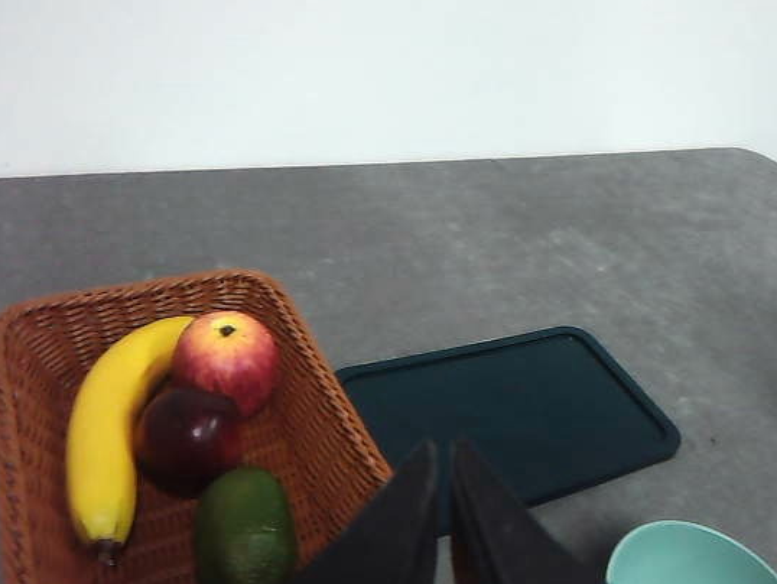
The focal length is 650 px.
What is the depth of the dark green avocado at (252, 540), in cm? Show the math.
Physical span ≈ 5.3 cm
Endpoints: (194, 545), (297, 537)
Apparent span = √((297 - 194)² + (545 - 537)²) = 103 px
Depth = focal length · physical span / apparent span = 650 · 5.3 / 103 = 33.4 cm
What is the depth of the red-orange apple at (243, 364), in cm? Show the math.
Physical span ≈ 7.1 cm
Endpoints: (180, 336), (278, 380)
Apparent span = √((278 - 180)² + (380 - 336)²) = 107 px
Depth = focal length · physical span / apparent span = 650 · 7.1 / 107 = 43.1 cm
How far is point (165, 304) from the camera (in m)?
0.498
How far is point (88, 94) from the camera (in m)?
0.672
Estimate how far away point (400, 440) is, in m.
0.500
